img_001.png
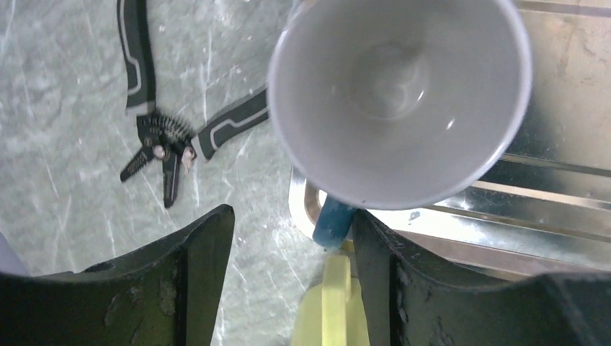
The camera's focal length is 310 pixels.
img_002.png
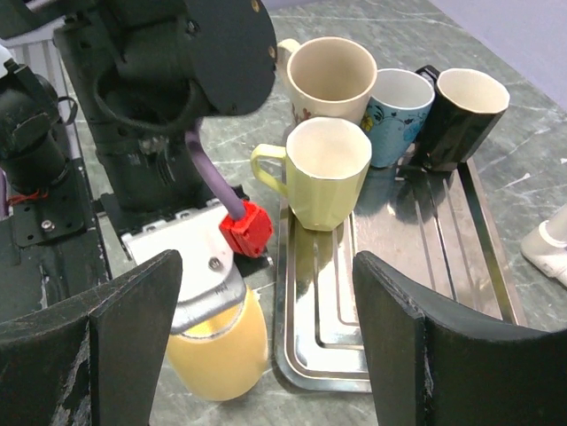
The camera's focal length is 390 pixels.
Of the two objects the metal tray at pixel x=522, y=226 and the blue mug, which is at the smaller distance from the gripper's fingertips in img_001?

blue mug

